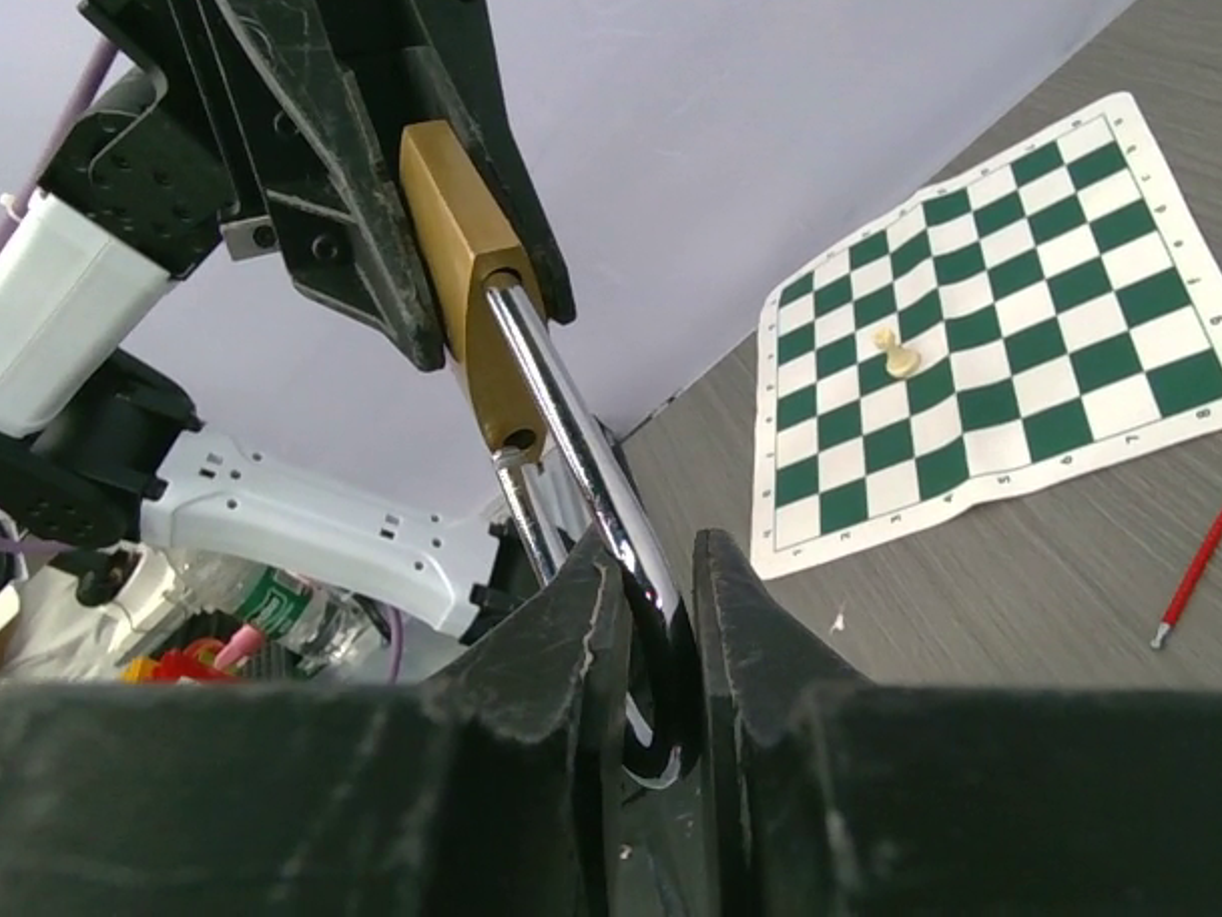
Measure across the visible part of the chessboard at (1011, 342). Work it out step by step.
Physical size ≈ 33.3 cm
Edge pixels: (755, 471), (1204, 247)
Size in pixels = sqrt((1204 - 755)^2 + (471 - 247)^2) = 502 px
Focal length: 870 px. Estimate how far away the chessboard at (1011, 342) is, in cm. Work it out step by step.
Depth = focal length * physical size / size in pixels = 870 * 33.3 / 502 = 57.7 cm
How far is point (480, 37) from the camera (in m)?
0.183
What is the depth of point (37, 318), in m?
0.376
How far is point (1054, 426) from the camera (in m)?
0.523
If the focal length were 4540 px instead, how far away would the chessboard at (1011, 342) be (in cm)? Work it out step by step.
Depth = focal length * physical size / size in pixels = 4540 * 33.3 / 502 = 301.2 cm
